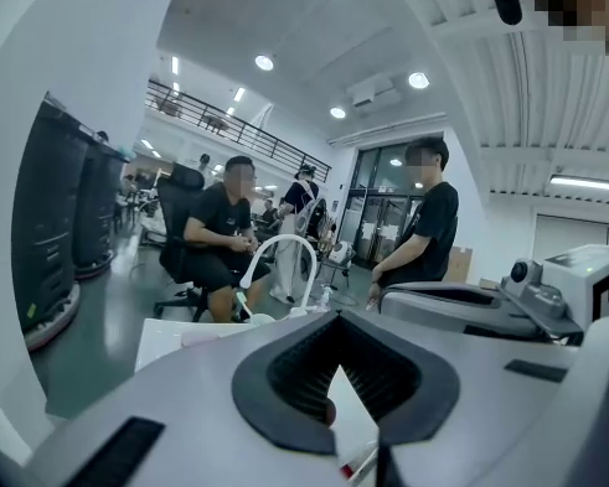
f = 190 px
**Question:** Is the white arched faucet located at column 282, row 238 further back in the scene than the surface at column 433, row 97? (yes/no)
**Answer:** No.

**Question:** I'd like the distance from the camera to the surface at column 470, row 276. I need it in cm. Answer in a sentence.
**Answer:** Seen from the camera, the surface at column 470, row 276 lies at a depth of 313.3 centimetres.

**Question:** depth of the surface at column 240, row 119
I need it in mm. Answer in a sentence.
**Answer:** In camera coordinates, the surface at column 240, row 119 has a depth of 5448 millimetres.

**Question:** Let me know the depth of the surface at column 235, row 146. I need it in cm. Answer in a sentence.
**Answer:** In this image, the depth of the surface at column 235, row 146 is roughly 545.6 centimetres.

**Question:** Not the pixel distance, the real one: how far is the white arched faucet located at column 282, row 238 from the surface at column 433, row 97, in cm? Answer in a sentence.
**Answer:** The white arched faucet located at column 282, row 238 and the surface at column 433, row 97 sit about 624.6 centimetres from each other.

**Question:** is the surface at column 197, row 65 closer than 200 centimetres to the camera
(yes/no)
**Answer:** No.

